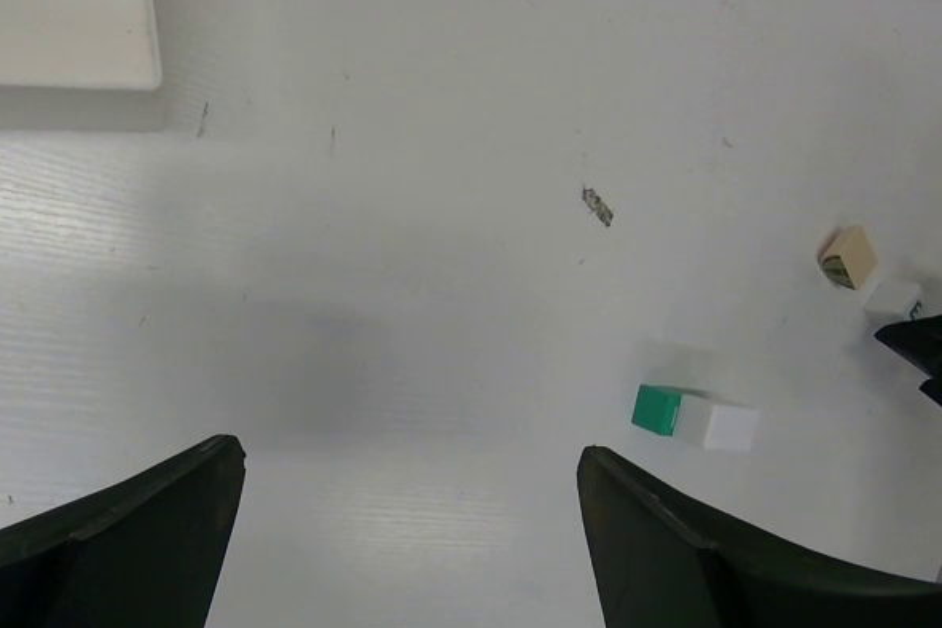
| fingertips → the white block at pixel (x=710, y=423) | 31.5 centimeters |
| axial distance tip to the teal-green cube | 18.3 centimeters |
